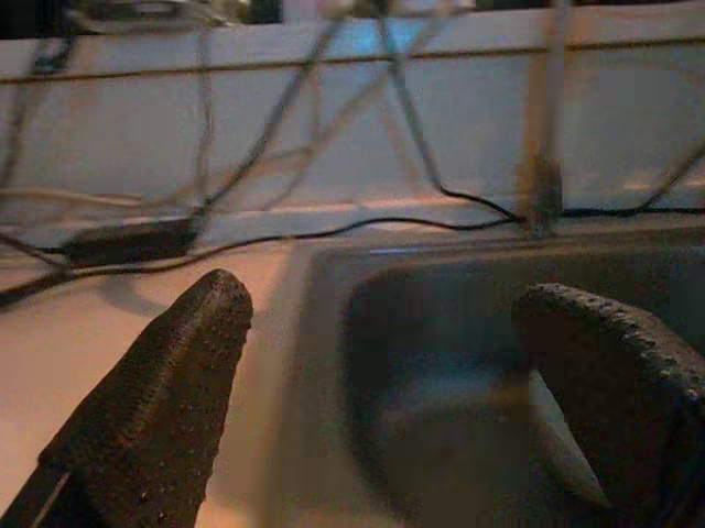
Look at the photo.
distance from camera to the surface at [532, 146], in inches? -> The depth is 19.2 in.
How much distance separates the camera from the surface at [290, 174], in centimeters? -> The depth is 50.6 cm.
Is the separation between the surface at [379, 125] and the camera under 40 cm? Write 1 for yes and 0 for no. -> 0
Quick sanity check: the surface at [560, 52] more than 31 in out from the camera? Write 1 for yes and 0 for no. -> 0
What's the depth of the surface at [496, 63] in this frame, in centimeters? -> Looks like 47.0 cm.
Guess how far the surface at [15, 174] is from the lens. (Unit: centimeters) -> Around 49.2 cm.
